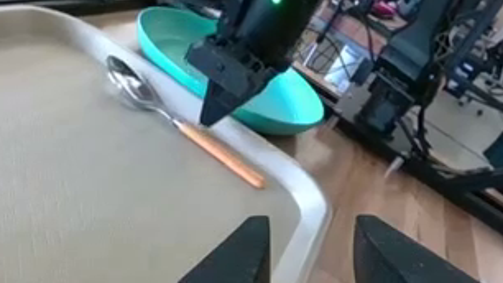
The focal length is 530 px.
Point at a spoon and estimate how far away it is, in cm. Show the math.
Pixel: (137, 88)
Endpoints: (107, 65), (256, 188)
Apparent size = sqrt((256 - 107)^2 + (188 - 65)^2) = 193 px
Real size ≈ 17.8 cm
Depth = focal length * real size / apparent size = 530 * 17.8 / 193 = 48.9 cm
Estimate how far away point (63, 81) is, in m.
0.469
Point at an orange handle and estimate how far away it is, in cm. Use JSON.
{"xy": [194, 135], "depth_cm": 49.5}
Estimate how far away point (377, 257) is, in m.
0.088
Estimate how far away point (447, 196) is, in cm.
76.2
